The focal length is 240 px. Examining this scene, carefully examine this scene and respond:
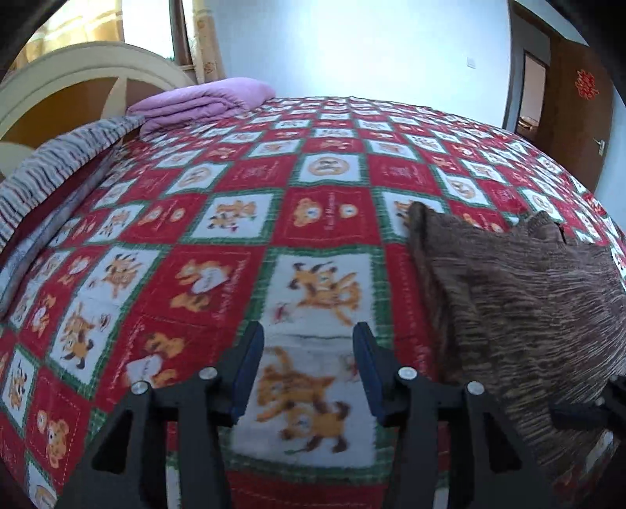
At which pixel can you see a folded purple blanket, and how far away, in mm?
[204,102], 608 mm

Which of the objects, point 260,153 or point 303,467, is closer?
point 303,467

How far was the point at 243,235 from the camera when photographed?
0.214 metres

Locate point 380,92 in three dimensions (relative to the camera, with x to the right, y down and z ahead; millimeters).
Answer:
(586, -1361, 1437)

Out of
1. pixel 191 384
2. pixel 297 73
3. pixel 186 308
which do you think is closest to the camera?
pixel 191 384

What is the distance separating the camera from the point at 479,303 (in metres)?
0.138

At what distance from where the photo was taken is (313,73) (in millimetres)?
1381

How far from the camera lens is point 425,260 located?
170 millimetres

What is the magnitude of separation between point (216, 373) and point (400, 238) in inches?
6.97

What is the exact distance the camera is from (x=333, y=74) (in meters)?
1.377

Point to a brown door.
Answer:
(571,118)

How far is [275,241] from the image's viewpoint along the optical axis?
205 mm

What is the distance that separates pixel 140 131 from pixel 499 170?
113.4cm

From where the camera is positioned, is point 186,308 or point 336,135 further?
point 336,135

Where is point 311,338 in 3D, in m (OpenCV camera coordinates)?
(0.003, 0.042, 0.138)

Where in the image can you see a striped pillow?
(51, 165)

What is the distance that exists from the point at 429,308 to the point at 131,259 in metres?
0.264

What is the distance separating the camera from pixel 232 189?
275mm

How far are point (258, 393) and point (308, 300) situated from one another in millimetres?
69

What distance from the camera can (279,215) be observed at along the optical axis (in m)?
0.230
